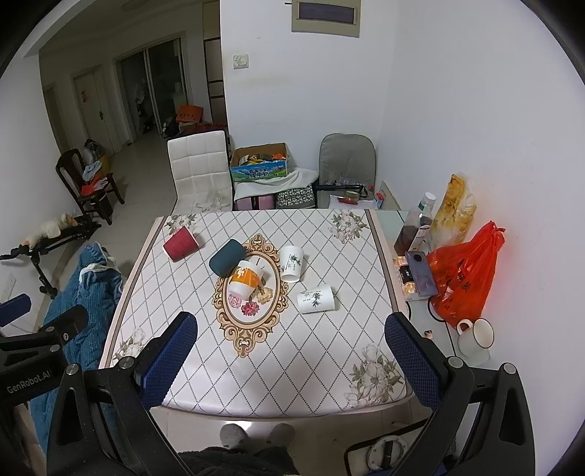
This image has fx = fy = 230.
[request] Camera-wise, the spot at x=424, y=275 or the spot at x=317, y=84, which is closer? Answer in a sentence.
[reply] The spot at x=424, y=275 is in front.
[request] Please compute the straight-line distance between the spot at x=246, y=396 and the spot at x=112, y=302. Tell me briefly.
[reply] approx 0.941 m
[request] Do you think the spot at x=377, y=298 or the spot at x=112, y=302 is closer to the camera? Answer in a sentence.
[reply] That would be the spot at x=377, y=298.
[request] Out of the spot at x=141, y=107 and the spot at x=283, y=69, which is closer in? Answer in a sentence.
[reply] The spot at x=283, y=69 is closer to the camera.
